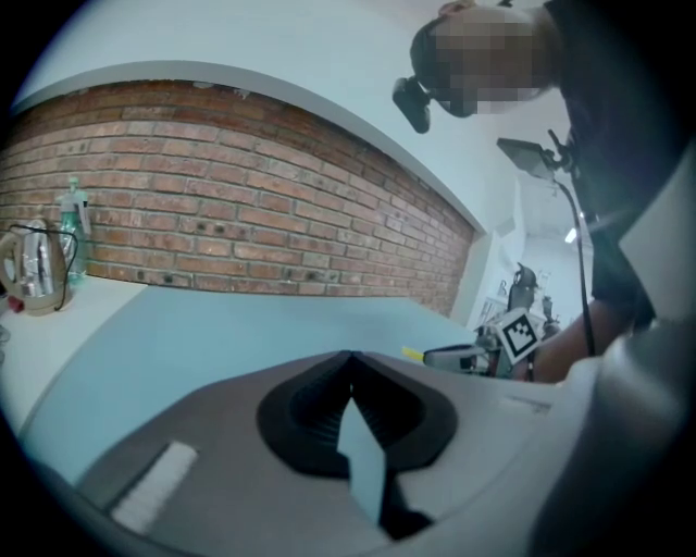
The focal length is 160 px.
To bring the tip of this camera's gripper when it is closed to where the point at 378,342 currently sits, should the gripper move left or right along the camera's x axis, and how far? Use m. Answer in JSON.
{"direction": "right", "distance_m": 0.079}

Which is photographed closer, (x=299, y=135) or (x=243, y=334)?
(x=243, y=334)

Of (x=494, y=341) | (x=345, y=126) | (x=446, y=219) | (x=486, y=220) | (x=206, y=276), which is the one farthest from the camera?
(x=486, y=220)

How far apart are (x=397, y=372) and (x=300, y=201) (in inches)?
22.72

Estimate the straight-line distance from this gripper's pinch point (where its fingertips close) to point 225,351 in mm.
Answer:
316

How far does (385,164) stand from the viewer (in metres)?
0.653

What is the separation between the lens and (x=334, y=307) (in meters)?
0.615

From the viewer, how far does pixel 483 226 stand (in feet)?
3.669

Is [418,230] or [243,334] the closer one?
[243,334]

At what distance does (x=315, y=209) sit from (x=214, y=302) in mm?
450

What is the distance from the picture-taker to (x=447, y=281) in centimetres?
127.2

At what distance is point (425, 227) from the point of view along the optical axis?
91.6 centimetres

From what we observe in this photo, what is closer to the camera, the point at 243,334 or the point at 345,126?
the point at 243,334

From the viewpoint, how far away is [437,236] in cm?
100.9

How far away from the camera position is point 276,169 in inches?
17.89

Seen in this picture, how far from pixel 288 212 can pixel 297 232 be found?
0.073 m

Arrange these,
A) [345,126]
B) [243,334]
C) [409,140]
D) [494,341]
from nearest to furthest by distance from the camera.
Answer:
[494,341]
[243,334]
[345,126]
[409,140]

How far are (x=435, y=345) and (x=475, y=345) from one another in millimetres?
279

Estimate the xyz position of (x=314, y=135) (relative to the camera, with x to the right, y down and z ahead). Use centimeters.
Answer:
(-12.0, -48.5, 47.4)

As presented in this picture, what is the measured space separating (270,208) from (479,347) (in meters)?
0.643

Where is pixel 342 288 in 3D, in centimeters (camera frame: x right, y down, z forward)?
(-3.1, 6.7, 71.8)

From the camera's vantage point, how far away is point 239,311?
0.412 m

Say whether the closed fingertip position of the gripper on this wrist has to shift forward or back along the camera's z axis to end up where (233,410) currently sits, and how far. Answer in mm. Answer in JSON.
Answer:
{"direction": "back", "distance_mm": 69}

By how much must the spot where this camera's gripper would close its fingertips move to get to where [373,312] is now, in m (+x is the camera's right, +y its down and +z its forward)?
(0.090, 0.105, 0.540)

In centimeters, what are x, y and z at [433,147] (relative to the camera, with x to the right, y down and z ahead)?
(38.2, -57.3, 59.2)

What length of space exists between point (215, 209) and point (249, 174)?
0.485ft

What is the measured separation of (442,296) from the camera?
50.59 inches
